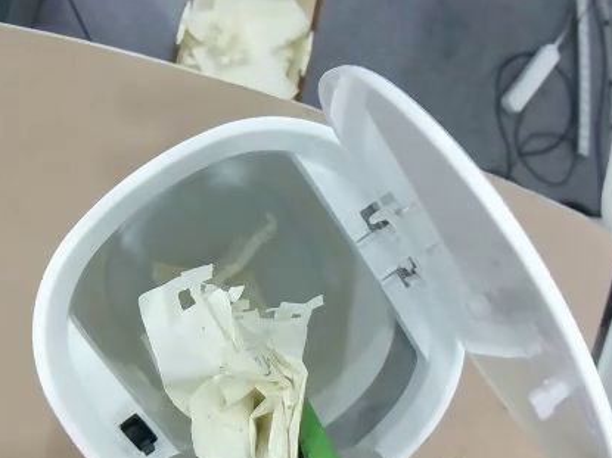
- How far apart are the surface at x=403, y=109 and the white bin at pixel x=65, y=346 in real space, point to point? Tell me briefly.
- That's roughly 12.6 centimetres.
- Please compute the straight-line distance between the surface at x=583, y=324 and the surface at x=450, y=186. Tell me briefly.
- About 35.4 centimetres apart.
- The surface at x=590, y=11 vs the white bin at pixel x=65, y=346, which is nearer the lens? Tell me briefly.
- the white bin at pixel x=65, y=346
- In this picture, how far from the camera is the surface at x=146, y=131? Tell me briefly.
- Its depth is about 27.4 centimetres.
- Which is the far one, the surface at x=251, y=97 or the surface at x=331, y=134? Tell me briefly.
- The surface at x=251, y=97 is further away.
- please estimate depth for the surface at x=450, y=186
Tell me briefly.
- Roughly 7.4 centimetres.
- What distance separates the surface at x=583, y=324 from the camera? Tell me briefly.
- The depth is 36.4 centimetres.
